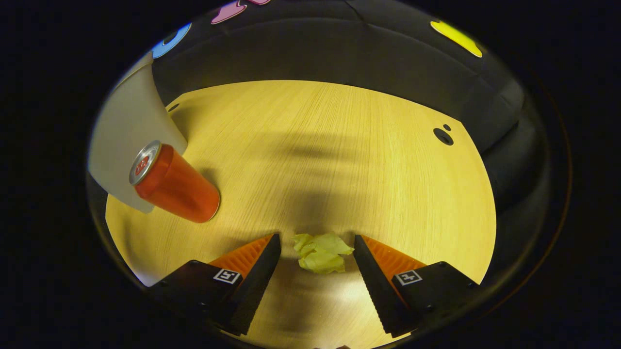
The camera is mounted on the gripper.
> How far is pixel (260, 217) from where the picture was taken? Use meters. Number only.
0.160
> i need the depth for pixel (434, 187)
Use meters. Number only.
0.177
> which one closer to camera, pixel (336, 131) or pixel (235, 111)?
pixel (336, 131)
> Tell me the distance from the viewpoint to pixel (196, 211). Use meters. Number only.
0.126
> In the actual world, pixel (336, 131) is how far from pixel (196, 211)? Use meters. Number only.
0.226
> Which is closer to where the photo was taken from, pixel (254, 172) or pixel (261, 243)?
pixel (261, 243)
> Estimate the real-world distance between pixel (254, 172) and pixel (235, 111). Use meters. Number only.
0.194
> Measure pixel (260, 217) to pixel (261, 243), straight line. Use meters. Number only.
0.042
